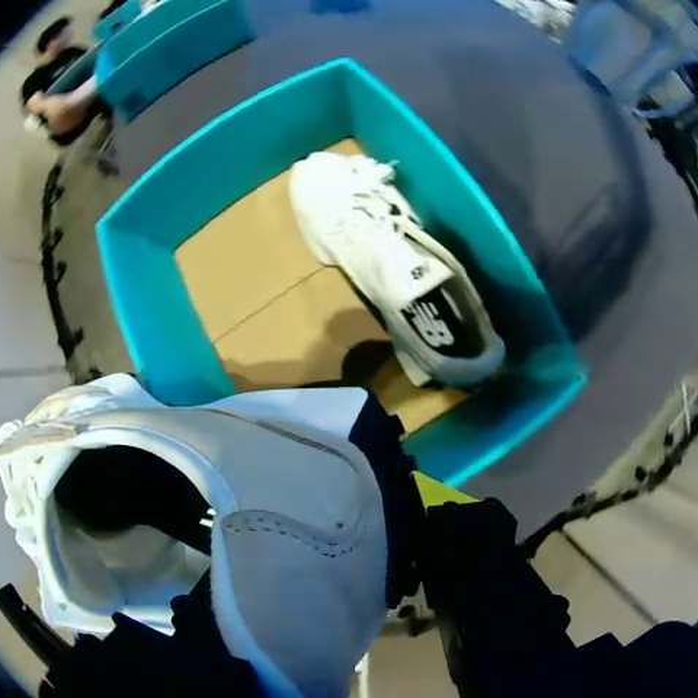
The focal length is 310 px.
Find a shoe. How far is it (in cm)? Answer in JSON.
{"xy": [359, 226], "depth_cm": 24.4}
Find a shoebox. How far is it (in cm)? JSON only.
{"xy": [226, 309], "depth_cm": 33.0}
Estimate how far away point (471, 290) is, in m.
0.243
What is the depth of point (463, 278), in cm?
23.9
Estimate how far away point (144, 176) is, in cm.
19.7
